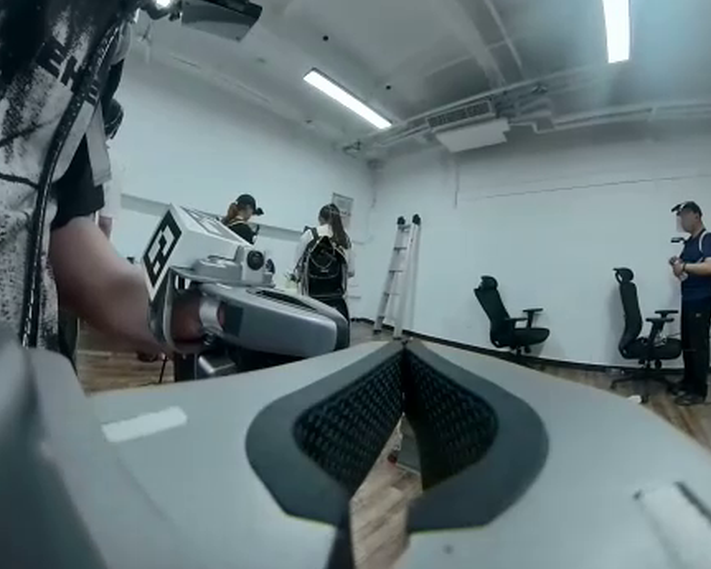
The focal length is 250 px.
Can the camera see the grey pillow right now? nope
At which pixel can you see a ladder, and how far away, in m? (395, 272), 3.93 m
What's the distance from my viewpoint to the spot at pixel (532, 271)? Reply in plain English. The camera is separated from the spot at pixel (532, 271) by 2.52 m.
